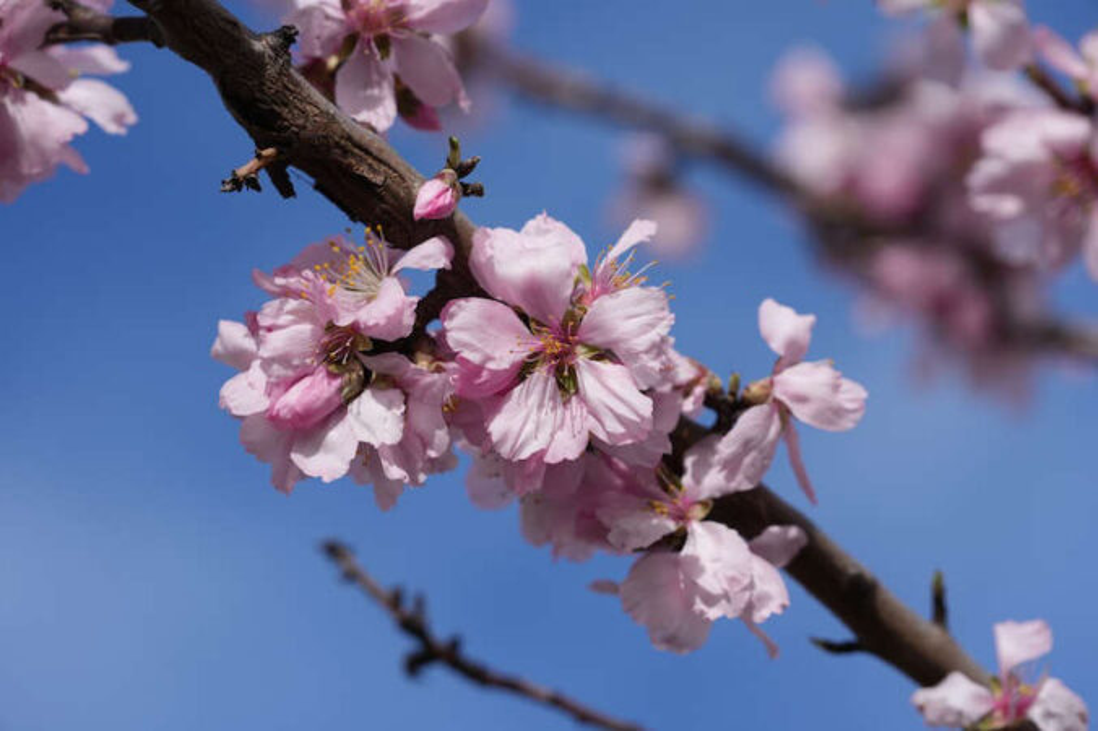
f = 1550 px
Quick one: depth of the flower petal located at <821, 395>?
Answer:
The flower petal located at <821, 395> appears at a camera distance of 0.267 m.
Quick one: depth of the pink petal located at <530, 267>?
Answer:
The pink petal located at <530, 267> appears at a camera distance of 0.242 m.
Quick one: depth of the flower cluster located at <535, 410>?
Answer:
The flower cluster located at <535, 410> appears at a camera distance of 0.245 m.
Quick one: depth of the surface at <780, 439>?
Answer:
The surface at <780, 439> appears at a camera distance of 0.272 m.
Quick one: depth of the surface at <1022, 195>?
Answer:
The surface at <1022, 195> appears at a camera distance of 0.397 m.
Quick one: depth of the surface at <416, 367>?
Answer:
The surface at <416, 367> appears at a camera distance of 0.246 m.
